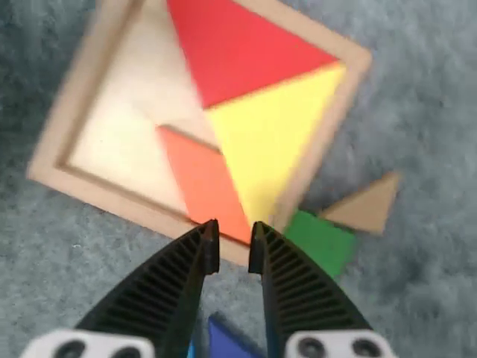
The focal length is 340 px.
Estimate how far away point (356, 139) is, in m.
0.167
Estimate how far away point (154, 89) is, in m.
0.158
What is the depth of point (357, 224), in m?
0.168
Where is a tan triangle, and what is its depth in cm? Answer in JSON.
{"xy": [365, 209], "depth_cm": 16.7}
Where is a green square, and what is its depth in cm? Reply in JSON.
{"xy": [320, 242], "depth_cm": 16.7}
